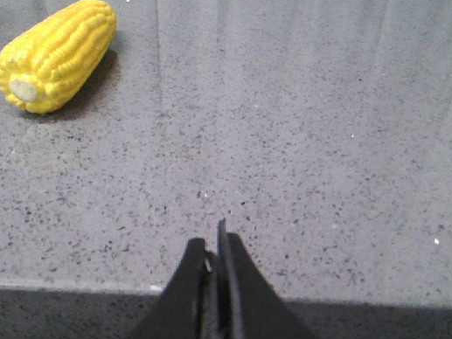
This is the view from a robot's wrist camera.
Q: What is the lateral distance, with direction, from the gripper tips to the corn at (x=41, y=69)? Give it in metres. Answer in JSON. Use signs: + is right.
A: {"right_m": -0.107}
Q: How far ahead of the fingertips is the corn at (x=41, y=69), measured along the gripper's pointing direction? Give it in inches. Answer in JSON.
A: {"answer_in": 6.7}
